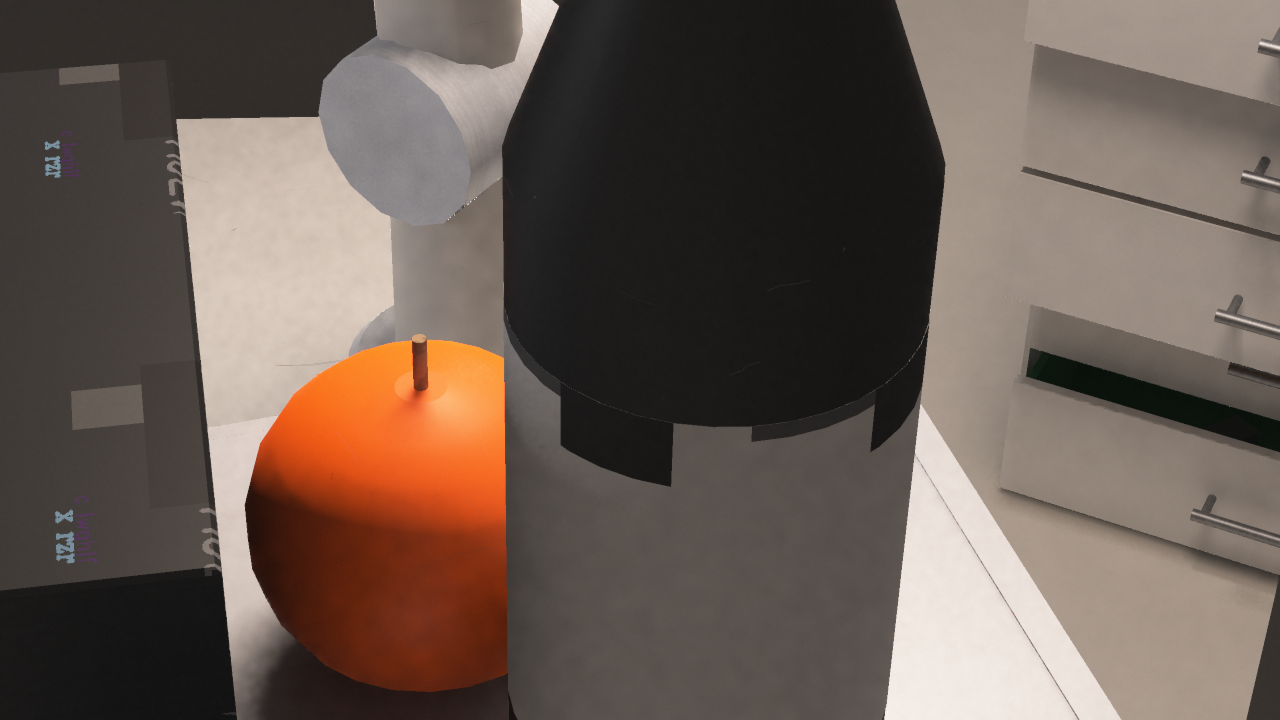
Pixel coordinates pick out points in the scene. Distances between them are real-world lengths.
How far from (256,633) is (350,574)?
0.05 metres

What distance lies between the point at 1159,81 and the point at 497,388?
1.68 m

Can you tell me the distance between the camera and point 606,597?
1.217 feet

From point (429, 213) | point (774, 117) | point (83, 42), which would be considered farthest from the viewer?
point (83, 42)

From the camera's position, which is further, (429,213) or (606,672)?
(429,213)

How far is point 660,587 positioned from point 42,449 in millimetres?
88

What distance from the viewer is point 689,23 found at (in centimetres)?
32.3

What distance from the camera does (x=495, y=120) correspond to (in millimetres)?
915

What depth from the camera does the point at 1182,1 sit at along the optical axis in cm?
197.2

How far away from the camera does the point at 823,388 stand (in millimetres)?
347

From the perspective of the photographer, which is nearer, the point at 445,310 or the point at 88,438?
the point at 88,438

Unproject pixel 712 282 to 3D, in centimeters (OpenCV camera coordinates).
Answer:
(0.9, -1.0, 33.3)

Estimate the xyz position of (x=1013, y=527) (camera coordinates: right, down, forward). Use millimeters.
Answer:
(345, 155, 2433)

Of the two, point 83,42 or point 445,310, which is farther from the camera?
point 83,42

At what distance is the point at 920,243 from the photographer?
1.137ft

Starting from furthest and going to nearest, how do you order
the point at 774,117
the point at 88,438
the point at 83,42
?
the point at 83,42 → the point at 88,438 → the point at 774,117

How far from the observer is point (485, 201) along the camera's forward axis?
0.95 meters

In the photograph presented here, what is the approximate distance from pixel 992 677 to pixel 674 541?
5.22 inches

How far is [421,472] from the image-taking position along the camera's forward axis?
43.3 centimetres

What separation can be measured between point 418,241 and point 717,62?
0.64 metres

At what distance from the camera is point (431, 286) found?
96.9cm

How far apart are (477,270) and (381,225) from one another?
0.19 m

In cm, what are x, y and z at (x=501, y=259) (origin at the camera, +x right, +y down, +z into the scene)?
(-5.1, -3.7, 96.8)
